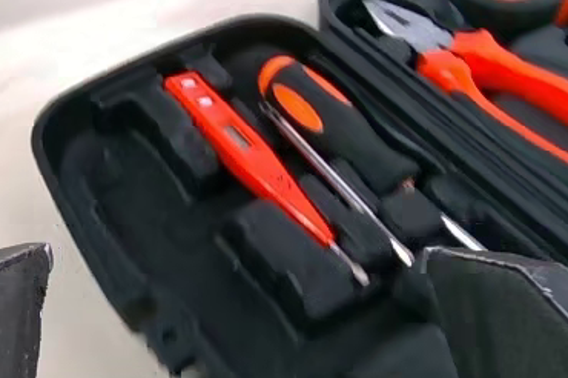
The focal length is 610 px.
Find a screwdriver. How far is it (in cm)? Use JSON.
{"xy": [244, 152], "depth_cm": 24.0}
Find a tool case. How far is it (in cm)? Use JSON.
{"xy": [278, 344], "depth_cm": 20.9}
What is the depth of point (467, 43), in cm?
27.0
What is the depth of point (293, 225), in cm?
22.0
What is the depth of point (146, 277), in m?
0.205
